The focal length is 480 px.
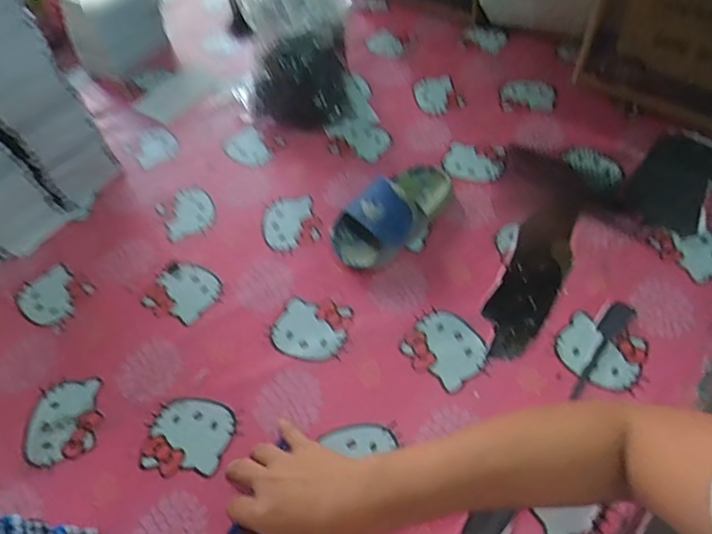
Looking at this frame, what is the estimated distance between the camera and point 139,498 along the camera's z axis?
0.429 m

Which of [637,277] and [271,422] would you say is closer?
[271,422]

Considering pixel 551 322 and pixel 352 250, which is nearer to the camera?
pixel 551 322

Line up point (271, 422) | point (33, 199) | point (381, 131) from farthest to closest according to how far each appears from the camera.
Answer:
point (381, 131), point (33, 199), point (271, 422)

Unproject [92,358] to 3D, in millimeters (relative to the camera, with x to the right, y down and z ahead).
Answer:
(-280, 97, 510)

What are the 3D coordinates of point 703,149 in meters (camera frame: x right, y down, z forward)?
(0.469, -0.158, 0.647)

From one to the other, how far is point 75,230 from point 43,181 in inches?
2.71

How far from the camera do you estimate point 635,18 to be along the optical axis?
60.5 centimetres

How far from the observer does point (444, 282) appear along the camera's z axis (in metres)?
0.539

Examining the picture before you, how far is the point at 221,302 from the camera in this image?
545 mm

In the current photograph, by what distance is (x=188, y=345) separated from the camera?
0.515m

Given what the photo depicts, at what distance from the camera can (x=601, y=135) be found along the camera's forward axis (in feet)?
2.250

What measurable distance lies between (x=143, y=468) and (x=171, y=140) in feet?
1.520

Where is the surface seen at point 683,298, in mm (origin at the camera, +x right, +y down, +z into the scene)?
(345, 33, 504)

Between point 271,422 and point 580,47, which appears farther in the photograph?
point 580,47

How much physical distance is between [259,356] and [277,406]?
0.190 feet

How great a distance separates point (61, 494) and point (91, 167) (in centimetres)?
40.1

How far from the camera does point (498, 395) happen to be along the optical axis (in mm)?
462

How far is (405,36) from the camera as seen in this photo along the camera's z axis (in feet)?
2.717

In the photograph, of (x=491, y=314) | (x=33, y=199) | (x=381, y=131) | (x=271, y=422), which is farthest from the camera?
(x=381, y=131)

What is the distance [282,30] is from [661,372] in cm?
57.9

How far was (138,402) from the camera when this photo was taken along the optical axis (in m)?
0.480

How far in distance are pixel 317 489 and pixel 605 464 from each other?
191 mm
